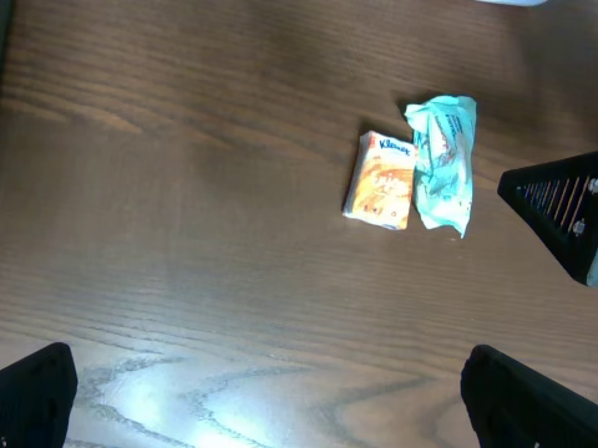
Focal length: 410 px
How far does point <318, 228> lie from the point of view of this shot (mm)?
roughly 360 mm
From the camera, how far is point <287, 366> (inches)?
roughly 13.7 in
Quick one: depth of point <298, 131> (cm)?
roughly 36.1 cm
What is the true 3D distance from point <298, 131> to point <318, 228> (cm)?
roughly 8.8 cm
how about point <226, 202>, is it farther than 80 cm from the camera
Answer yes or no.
no
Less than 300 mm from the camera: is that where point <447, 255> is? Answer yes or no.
no
